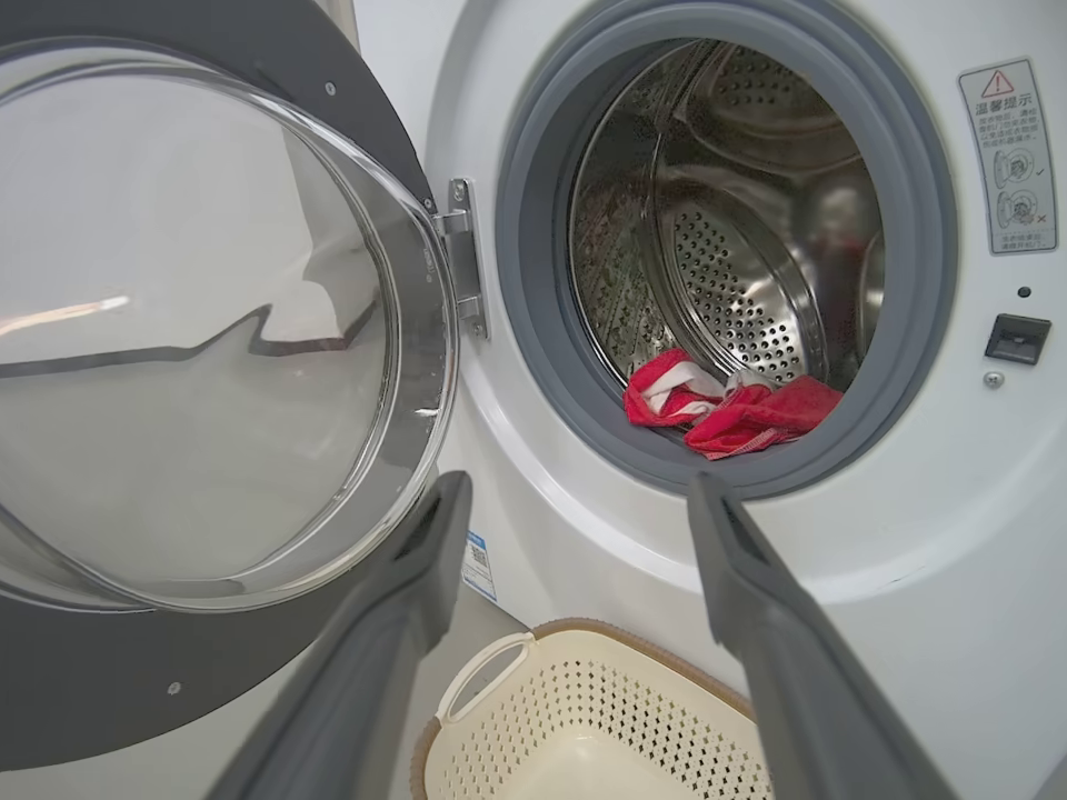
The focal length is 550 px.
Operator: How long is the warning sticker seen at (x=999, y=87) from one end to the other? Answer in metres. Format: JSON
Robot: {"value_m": 0.082}
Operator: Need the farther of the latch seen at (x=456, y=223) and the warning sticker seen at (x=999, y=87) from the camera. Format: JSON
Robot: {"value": "latch"}
